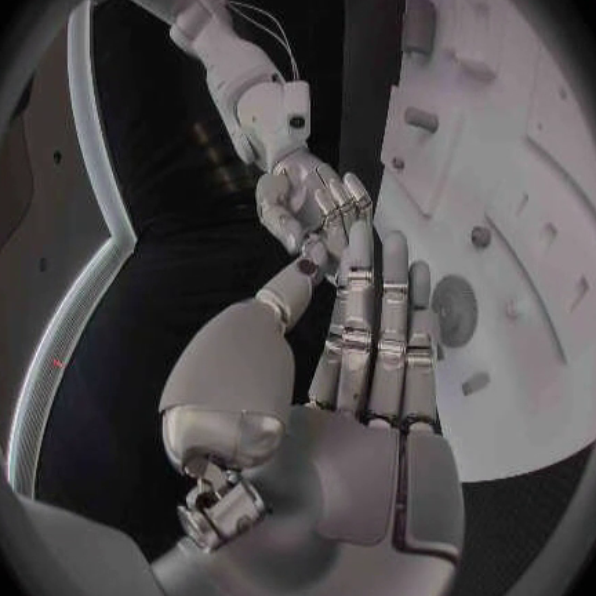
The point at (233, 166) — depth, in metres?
~1.10 metres

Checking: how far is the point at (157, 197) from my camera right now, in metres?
~1.23 metres

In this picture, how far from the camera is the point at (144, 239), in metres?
~1.50 metres

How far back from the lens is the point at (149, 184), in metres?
~1.14 metres

